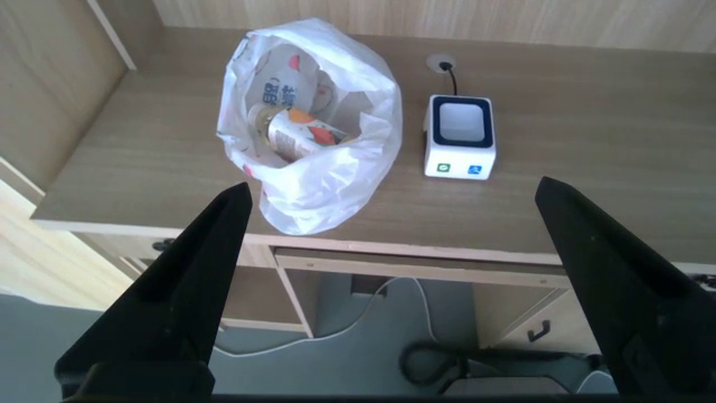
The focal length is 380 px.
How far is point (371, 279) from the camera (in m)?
1.222
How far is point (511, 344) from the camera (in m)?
0.968
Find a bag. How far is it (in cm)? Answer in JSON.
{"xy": [302, 67], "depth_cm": 60.8}
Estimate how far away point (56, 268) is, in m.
0.816
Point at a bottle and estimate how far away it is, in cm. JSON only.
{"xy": [297, 134], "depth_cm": 52.2}
